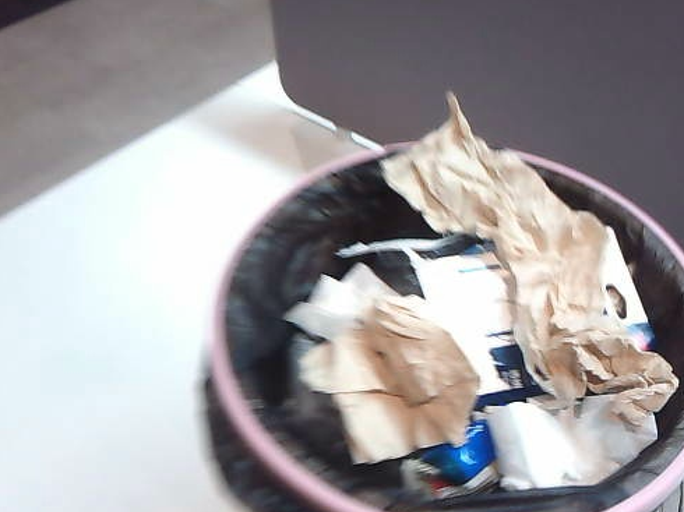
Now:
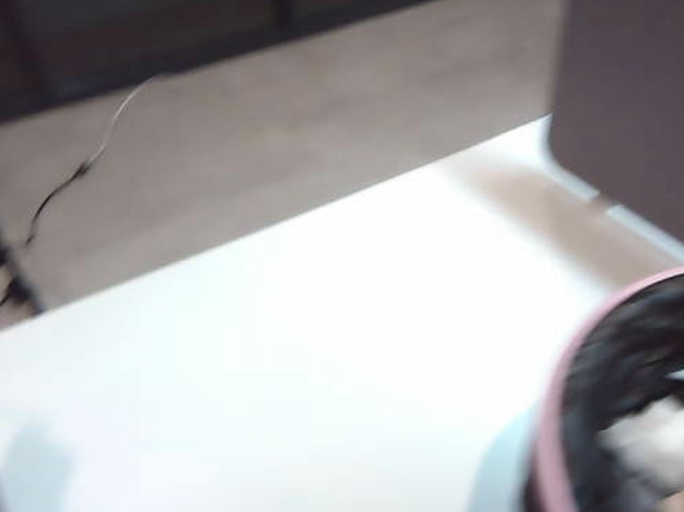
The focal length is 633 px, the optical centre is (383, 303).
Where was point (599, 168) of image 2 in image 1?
[332, 98]
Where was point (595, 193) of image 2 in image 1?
[335, 122]
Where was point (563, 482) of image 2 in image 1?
[229, 352]
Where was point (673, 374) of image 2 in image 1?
[341, 254]
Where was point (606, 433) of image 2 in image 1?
[288, 312]
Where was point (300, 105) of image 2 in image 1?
[62, 81]
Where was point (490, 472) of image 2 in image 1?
hidden
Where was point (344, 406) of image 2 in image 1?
[121, 365]
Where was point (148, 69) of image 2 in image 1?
out of view
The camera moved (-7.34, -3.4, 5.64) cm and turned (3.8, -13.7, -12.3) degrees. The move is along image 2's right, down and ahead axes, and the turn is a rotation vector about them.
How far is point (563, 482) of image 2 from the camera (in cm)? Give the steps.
In image 1: (229, 352)
Lens distortion: small
With the camera's turn undone = (229, 352) rotated by (-3.8, 13.7, 12.3) degrees = (371, 375)
Disparity in x = 371 - 563 = -192 px
Pixels from centre = 371 - 383 = -12 px
Depth = (focal length · move right - pixels from centre · move ahead) / disparity = (633 · (-7.34) - (-12) · 5.64) / (-192) = (-4646.22 - (-67.68)) / (-192) = -4578.54 / (-192) = 23.8 cm
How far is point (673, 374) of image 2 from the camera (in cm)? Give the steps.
In image 1: (341, 254)
Lens distortion: small
With the camera's turn undone = (341, 254) rotated by (-3.8, 13.7, 12.3) degrees = (499, 304)
Disparity in x = 499 - 673 = -174 px
Pixels from centre = 499 - 383 = 116 px
Depth = (focal length · move right - pixels from centre · move ahead) / disparity = (633 · (-7.34) - 116 · 5.64) / (-174) = (-4646.22 - 654.24) / (-174) = -5300.46 / (-174) = 30.5 cm
